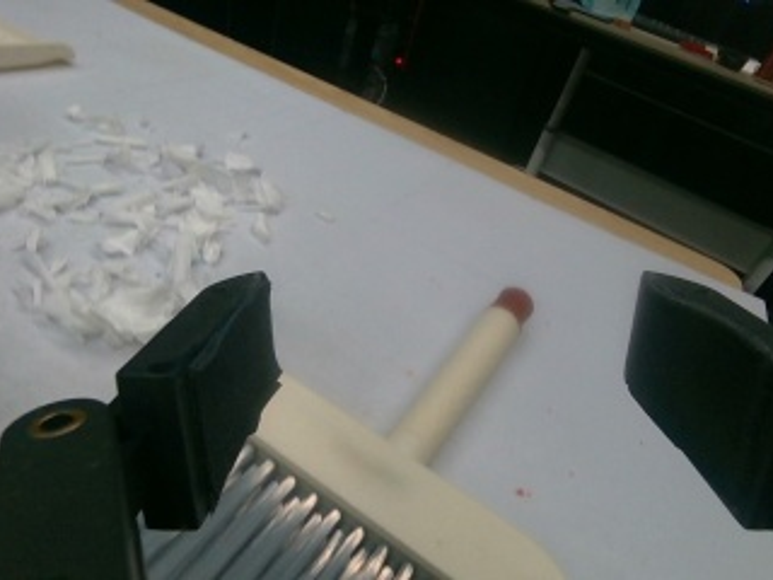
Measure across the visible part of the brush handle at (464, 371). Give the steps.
Actual span ~ 2.2 cm
Edge pixels: (448, 359), (482, 385)
Span in pixels = sqrt((482 - 448)**2 + (385 - 359)**2) = 43 px
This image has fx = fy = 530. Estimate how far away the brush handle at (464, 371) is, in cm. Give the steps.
Depth = focal length * actual span / span in pixels = 530 * 2.2 / 43 = 27.1 cm
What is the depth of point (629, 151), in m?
1.596
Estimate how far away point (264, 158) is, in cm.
38.9
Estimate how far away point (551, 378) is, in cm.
28.3
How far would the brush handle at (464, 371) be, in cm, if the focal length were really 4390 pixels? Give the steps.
Depth = focal length * actual span / span in pixels = 4390 * 2.2 / 43 = 224.6 cm
